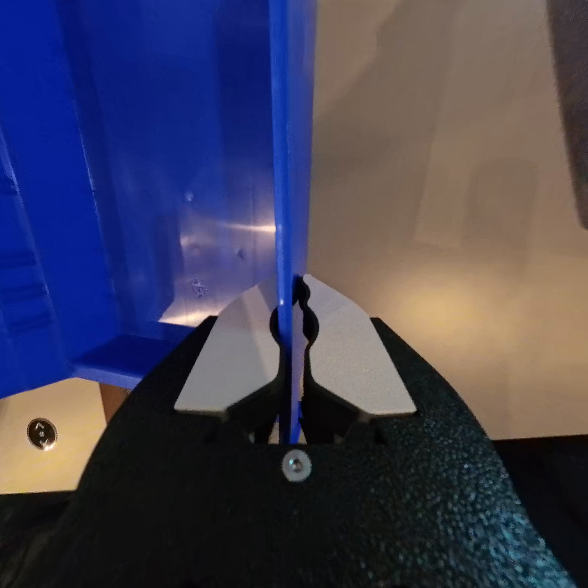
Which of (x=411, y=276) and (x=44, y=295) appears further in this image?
(x=411, y=276)

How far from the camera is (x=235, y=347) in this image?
8.2 centimetres

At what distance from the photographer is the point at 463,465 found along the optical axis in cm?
5.3

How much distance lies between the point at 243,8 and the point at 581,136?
29.8 cm

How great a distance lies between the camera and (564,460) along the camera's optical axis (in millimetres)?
220

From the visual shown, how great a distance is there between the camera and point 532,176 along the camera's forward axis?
0.743ft

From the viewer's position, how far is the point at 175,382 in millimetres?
70

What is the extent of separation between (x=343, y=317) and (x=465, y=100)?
10.57 inches

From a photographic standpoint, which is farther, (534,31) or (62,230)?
(534,31)

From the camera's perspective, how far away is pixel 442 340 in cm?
24.4

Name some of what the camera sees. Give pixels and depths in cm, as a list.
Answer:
- round metal fitting (41,434): 25.9 cm
- blue bin (143,159): 17.3 cm

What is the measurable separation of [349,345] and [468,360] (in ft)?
0.740

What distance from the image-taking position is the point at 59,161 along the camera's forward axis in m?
0.173

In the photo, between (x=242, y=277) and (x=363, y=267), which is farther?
(x=363, y=267)

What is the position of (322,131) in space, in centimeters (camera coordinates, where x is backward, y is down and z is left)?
(-24.2, -16.0, -2.8)

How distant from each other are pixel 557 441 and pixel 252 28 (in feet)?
1.342

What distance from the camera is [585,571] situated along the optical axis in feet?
0.576

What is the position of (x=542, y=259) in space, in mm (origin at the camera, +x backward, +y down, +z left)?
(-230, -32, -231)
